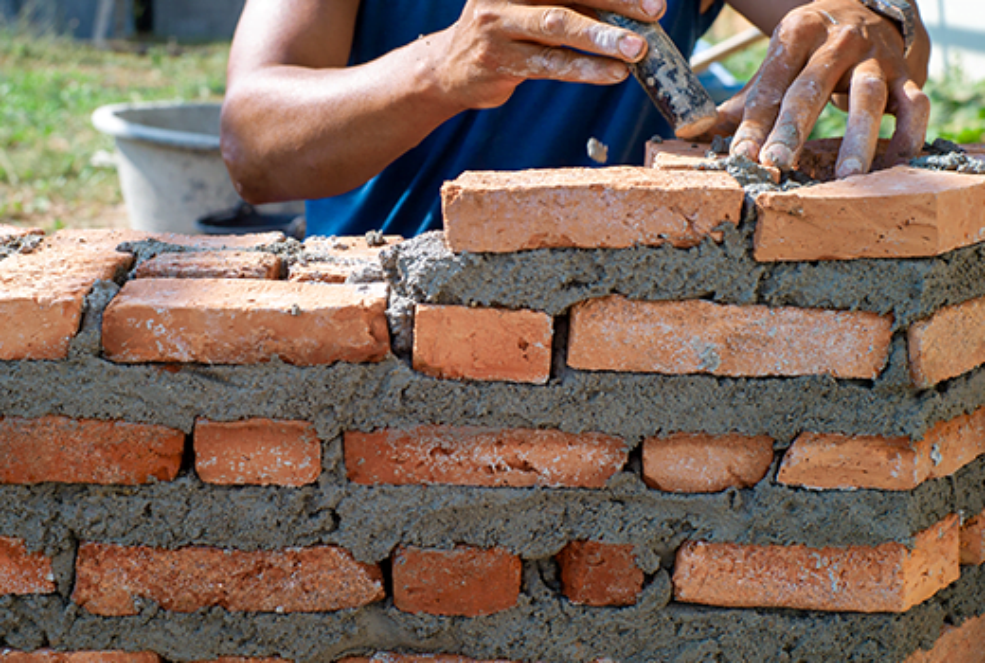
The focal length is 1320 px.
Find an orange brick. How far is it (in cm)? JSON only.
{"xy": [724, 338], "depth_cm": 79.4}
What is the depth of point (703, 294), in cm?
79.2
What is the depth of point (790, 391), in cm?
79.9
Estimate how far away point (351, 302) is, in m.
0.80
